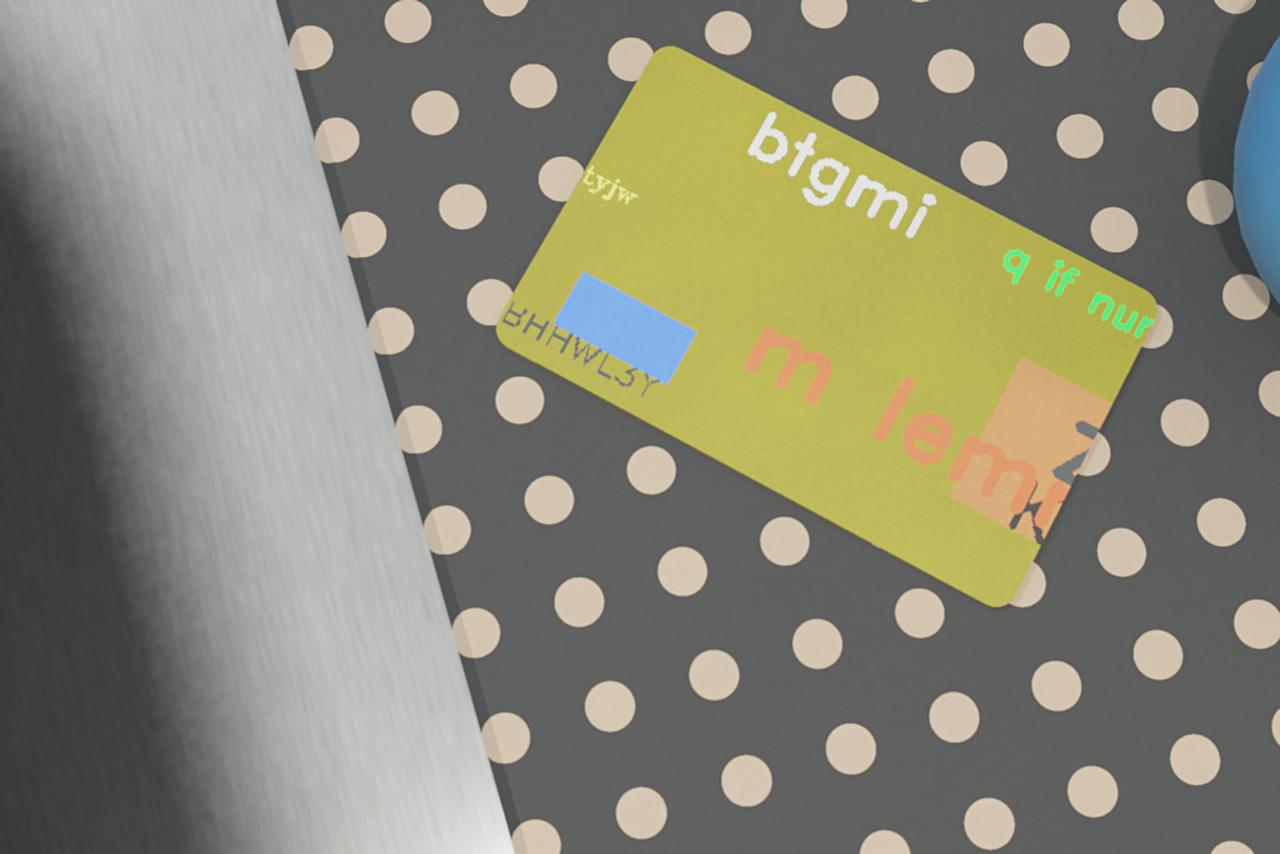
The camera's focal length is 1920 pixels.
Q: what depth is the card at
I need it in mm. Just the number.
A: 287
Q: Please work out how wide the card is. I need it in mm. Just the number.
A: 54
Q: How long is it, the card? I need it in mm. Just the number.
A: 86
